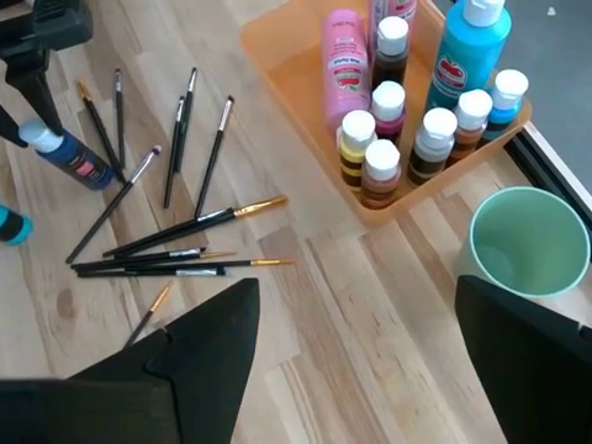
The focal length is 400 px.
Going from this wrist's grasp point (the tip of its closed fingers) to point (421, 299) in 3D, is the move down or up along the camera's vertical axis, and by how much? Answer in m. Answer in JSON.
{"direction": "down", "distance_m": 0.054}

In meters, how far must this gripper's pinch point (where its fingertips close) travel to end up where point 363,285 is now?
0.278

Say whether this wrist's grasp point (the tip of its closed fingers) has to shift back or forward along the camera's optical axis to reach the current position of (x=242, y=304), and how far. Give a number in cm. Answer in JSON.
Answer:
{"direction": "back", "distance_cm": 1.9}

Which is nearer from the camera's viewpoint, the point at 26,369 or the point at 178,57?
the point at 26,369

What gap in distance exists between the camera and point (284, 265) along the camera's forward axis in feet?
1.299

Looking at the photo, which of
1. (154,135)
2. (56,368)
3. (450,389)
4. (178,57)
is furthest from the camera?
(178,57)

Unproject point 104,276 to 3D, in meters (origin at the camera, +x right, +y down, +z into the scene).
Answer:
(-0.192, 0.055, 0.418)

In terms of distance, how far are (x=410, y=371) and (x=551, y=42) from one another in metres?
1.572

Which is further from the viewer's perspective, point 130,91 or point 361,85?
point 130,91

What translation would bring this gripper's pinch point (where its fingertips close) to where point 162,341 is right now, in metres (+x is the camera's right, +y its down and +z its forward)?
(-0.042, 0.002, -0.037)

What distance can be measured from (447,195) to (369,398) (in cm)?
20.9

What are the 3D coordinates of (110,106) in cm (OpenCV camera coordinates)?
(-22.0, -13.8, 49.3)

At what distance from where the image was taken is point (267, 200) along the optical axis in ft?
1.375

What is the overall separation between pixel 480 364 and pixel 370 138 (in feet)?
0.835

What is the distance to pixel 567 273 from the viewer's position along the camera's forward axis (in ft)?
0.885

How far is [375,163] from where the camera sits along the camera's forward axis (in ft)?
1.008

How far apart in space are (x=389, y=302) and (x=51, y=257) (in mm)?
350

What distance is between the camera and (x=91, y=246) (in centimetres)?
43.2

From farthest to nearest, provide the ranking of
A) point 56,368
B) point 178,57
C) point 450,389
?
point 178,57 → point 56,368 → point 450,389

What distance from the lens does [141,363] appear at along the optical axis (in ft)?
0.207

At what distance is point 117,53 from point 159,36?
0.186 feet

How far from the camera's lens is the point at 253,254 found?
1.327ft

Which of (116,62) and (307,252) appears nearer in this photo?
(307,252)

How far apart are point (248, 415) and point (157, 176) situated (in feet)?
0.863

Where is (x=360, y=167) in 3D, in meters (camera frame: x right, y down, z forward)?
(0.058, -0.049, 0.352)

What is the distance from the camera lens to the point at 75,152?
402 millimetres

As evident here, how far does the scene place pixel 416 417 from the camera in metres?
0.334
